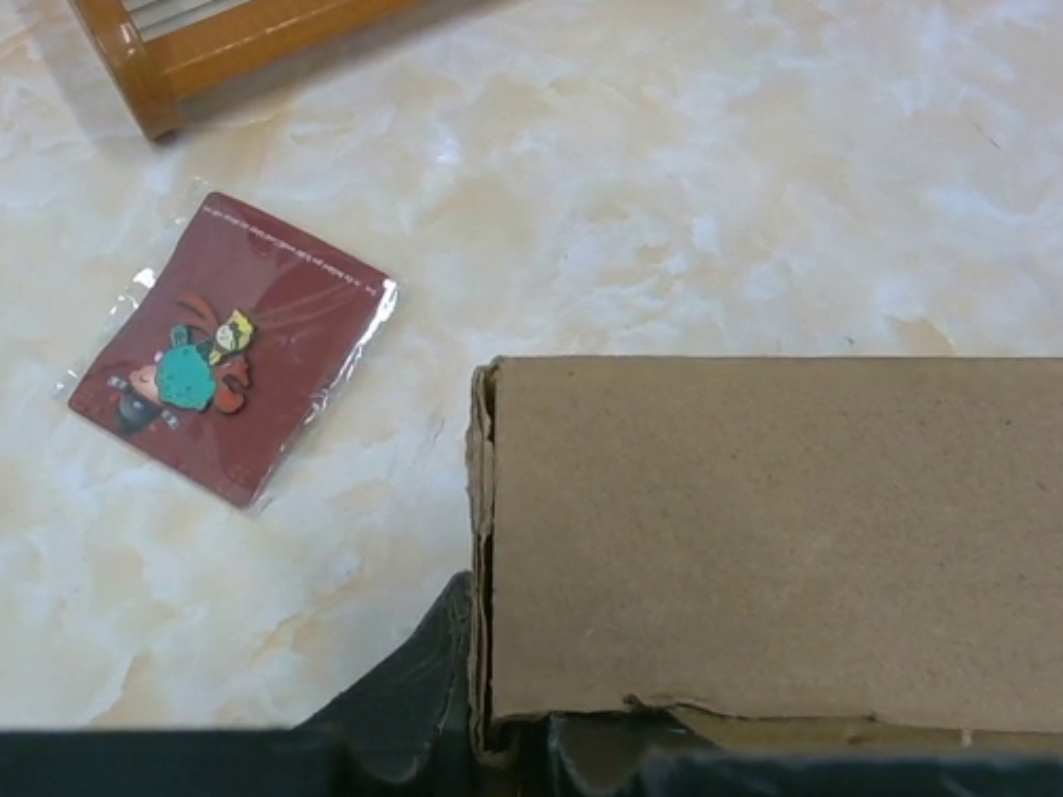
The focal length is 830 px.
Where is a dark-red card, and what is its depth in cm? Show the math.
Pixel: (256, 316)
Opposite edges: (156, 459), (311, 237)
Span in the image = √((311 - 156)² + (459 - 237)²) = 271 px
Physical span ≈ 6.9 cm
Distance from the camera = focal length · physical span / span in the image = 830 · 6.9 / 271 = 21.1 cm
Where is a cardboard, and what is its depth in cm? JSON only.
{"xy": [899, 552], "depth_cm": 9.1}
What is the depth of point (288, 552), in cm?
19.5
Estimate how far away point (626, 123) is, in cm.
24.8
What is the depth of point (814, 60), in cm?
25.7
